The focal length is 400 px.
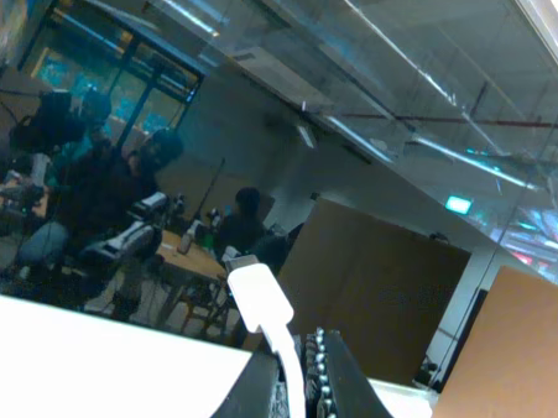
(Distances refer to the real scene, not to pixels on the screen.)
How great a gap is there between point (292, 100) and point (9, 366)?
546 millimetres

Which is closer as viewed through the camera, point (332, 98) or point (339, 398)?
point (339, 398)

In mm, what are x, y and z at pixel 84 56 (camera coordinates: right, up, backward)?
(-243, 192, -518)

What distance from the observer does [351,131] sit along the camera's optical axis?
744 millimetres

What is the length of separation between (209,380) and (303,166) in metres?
0.388

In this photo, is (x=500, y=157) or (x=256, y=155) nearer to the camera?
(x=256, y=155)

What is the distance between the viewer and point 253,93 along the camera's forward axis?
638 mm

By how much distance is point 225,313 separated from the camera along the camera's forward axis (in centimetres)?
69.7

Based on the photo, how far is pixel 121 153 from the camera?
0.566m

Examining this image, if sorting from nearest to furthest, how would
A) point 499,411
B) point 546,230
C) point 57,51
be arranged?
point 57,51
point 499,411
point 546,230

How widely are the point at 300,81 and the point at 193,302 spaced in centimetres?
40.6

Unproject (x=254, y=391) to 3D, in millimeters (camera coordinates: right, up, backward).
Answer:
(-4, -30, -66)

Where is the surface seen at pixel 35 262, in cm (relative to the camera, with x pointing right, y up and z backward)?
(-32.0, -7.1, -54.5)

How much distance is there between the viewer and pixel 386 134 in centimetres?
78.3

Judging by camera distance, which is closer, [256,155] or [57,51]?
[57,51]

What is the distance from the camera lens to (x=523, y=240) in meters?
1.096

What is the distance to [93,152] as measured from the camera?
549 mm

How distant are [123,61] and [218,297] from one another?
387mm

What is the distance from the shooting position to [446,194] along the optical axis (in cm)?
90.4

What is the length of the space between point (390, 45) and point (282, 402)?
783 millimetres

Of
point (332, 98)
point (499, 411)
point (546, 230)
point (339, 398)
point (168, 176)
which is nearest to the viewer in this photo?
point (339, 398)

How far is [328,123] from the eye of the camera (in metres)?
0.716

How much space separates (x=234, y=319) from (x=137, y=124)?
361mm
